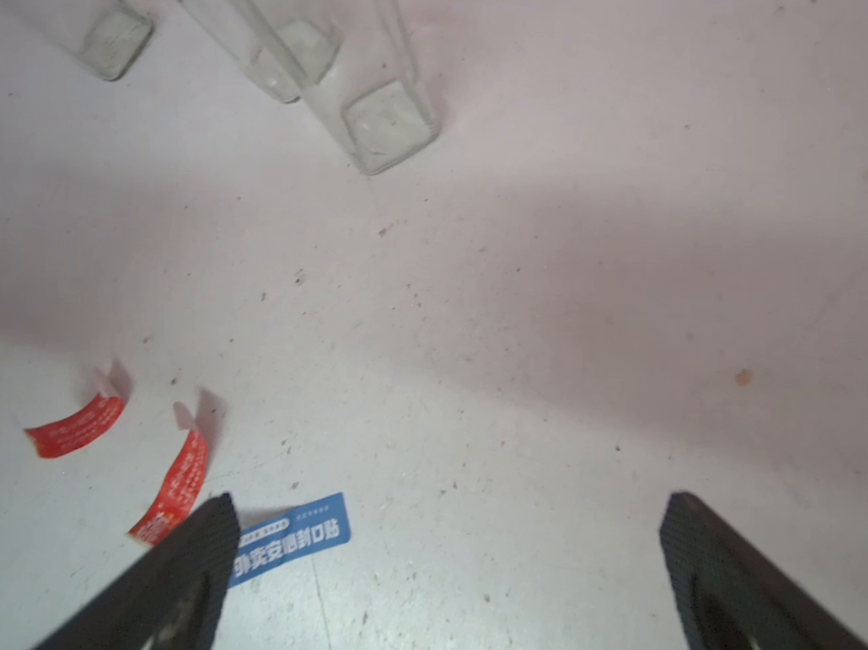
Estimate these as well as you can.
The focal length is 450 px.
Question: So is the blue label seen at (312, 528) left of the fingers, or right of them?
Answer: left

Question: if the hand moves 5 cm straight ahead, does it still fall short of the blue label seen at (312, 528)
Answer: Yep.

